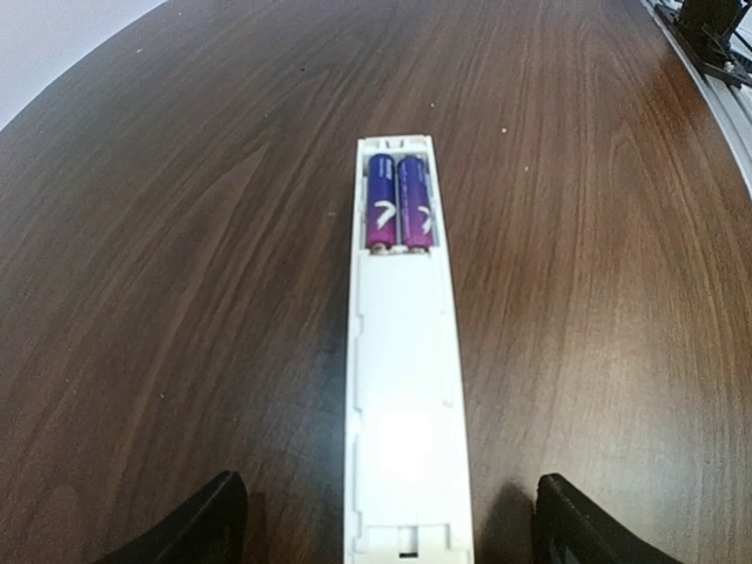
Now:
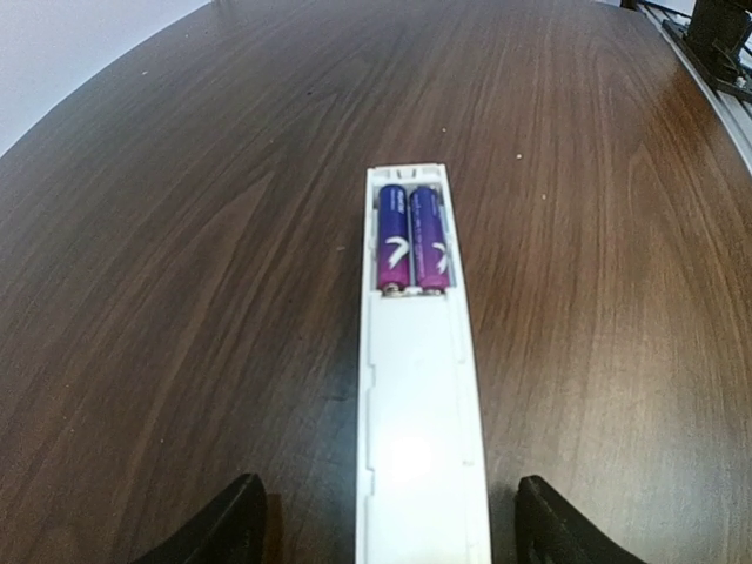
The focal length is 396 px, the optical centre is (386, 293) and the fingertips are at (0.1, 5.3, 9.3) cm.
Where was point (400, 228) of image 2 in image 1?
[387, 193]
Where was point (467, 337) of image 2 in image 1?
[448, 291]
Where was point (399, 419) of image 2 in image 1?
[385, 364]
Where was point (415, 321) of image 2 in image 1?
[401, 276]
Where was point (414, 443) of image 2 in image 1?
[398, 386]
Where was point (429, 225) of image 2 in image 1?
[415, 190]
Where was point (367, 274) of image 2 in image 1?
[356, 234]
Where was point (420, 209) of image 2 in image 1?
[406, 176]
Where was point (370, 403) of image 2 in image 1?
[359, 349]
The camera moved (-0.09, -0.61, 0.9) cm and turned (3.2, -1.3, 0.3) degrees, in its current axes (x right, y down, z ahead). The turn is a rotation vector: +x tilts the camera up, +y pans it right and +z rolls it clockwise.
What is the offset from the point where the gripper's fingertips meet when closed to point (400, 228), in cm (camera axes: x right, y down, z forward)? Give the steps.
Same point in image 1: (387, 193)
Lens distortion: too large to triangulate
Depth by eye ≈ 12.4 cm
Right of the camera = (x - centre x) * depth / focal length = (400 - 386) * 12.4 / 396 = 0.4 cm
Down from the camera = (y - centre y) * depth / focal length = (228 - 293) * 12.4 / 396 = -2.0 cm
Offset = (right, down, depth) - fingertips = (0.4, -2.0, 12.4) - (0.1, 5.3, 9.3) = (0.3, -7.3, 3.1) cm
Would closing now pinch that exact spot? no
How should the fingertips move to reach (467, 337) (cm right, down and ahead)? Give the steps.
Same point in image 1: (448, 291)
Lens distortion: small
With the camera's turn undone = (448, 291) rotated by (-3.2, 1.3, -0.3) degrees = (457, 313)
Shift in y = 313 - 337 = -24 px
Pixels from centre = 313 - 293 = 20 px
Depth = (focal length * move down - pixels from centre * move ahead) / shift = (396 * (-0.61) - 20 * 0.9) / (-24) = (-241.56 - 18) / (-24) = -259.56 / (-24) = 10.8 cm
Right of the camera = (x - centre x) * depth / focal length = (467 - 386) * 10.8 / 396 = 2.2 cm
Down from the camera = (y - centre y) * depth / focal length = (337 - 293) * 10.8 / 396 = 1.2 cm
Offset = (right, down, depth) - fingertips = (2.2, 1.2, 10.8) - (0.1, 5.3, 9.3) = (2.1, -4.1, 1.5) cm
Would closing now pinch that exact spot? no
